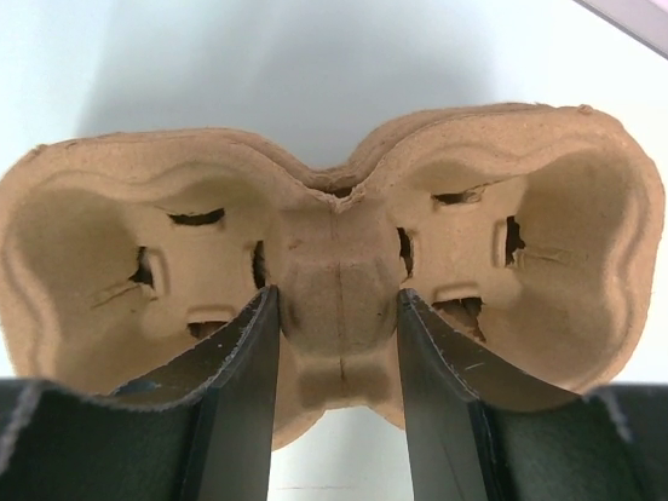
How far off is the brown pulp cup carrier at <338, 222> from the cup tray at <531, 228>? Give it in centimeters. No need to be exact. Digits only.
9

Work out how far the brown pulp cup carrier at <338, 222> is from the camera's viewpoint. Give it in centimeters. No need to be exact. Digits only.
14

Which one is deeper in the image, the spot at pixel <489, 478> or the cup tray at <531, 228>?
cup tray at <531, 228>

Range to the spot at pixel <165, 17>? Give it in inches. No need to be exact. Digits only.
8

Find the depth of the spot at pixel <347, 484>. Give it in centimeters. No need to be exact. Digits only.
27

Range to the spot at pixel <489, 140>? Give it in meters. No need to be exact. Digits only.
0.13

